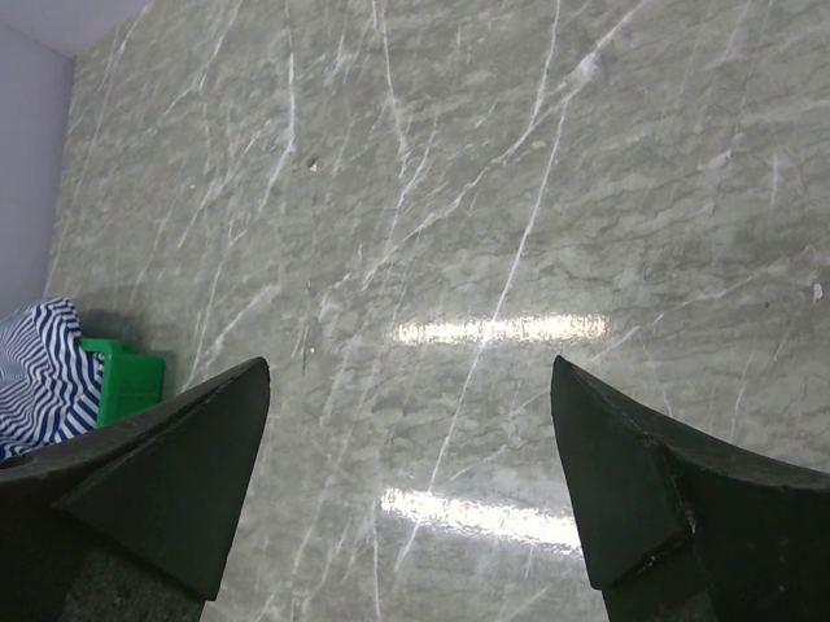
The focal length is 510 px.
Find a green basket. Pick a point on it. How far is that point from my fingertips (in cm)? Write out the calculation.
Where the fingertips would meet: pixel (407, 372), depth ≈ 14.9 cm
Green basket: pixel (134, 376), depth ≈ 48.1 cm
Forward = object depth - fingertip depth = 48.1 - 14.9 = 33.2 cm
Right of the fingertips ≈ -27.1 cm
Down from the fingertips ≈ 4.6 cm
Straight-line distance = √(forward² + right² + down²) = √(33.2² + (-27.1)² + 4.6²) = 43.1 cm
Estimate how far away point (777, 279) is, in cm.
25.2
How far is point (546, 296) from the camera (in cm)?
31.4
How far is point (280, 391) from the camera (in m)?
0.424
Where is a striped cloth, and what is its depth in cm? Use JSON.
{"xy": [49, 379], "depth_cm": 53.7}
